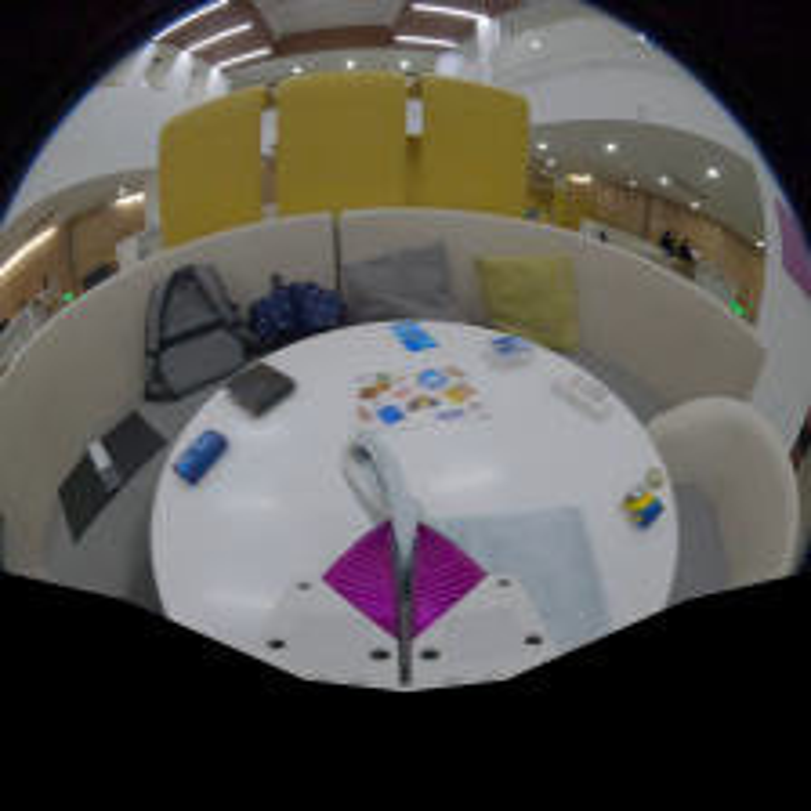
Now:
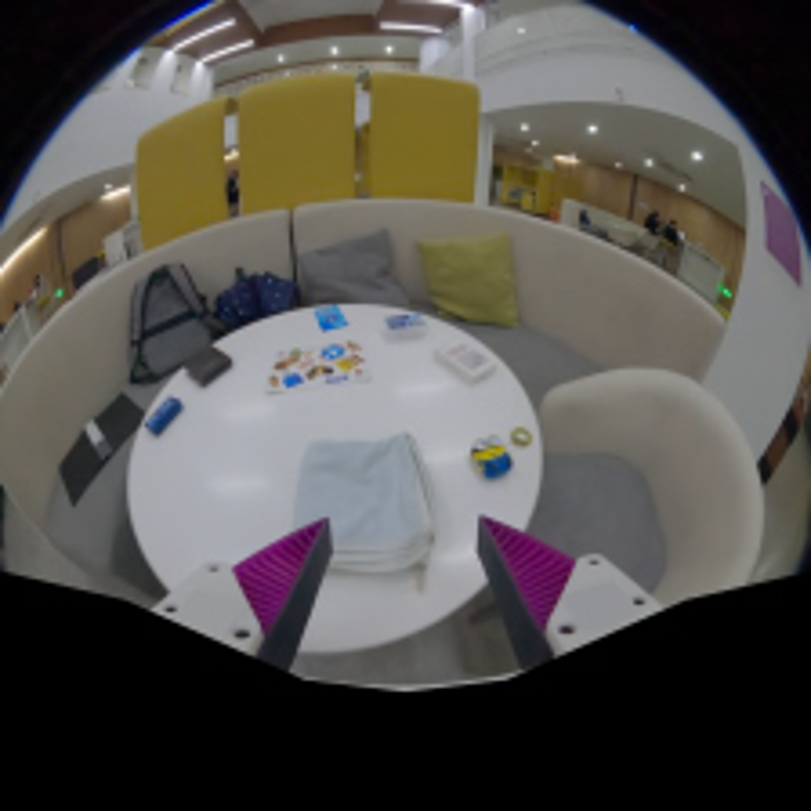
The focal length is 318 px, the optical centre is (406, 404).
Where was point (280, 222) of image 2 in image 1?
[323, 227]
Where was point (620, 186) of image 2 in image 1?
[634, 205]
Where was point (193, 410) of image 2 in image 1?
[246, 449]
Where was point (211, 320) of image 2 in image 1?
[244, 331]
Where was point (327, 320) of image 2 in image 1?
[410, 338]
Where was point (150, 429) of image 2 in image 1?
[182, 474]
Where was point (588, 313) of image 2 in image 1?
[648, 339]
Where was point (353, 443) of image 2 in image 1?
[499, 501]
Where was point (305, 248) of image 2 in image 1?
[353, 257]
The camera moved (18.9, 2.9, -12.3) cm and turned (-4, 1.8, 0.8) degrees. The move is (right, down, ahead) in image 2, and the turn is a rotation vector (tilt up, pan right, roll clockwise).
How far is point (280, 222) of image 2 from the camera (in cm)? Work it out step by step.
Same point in image 1: (323, 227)
Lens distortion: too large to triangulate
Depth: about 117.9 cm
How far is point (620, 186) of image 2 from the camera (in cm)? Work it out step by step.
Same point in image 1: (634, 205)
Lens distortion: too large to triangulate
Depth: about 484.5 cm
